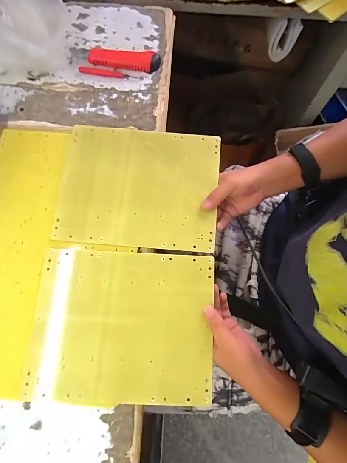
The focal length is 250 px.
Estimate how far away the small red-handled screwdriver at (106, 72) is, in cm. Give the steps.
Edges: (78, 68), (129, 76)
True size across the line of sight ≈ 9.2 cm
Apparent size = √((129 - 78)² + (76 - 68)²) = 52 px
Depth = focal length × true size / apparent size = 250 × 9.2 / 52 = 44.2 cm
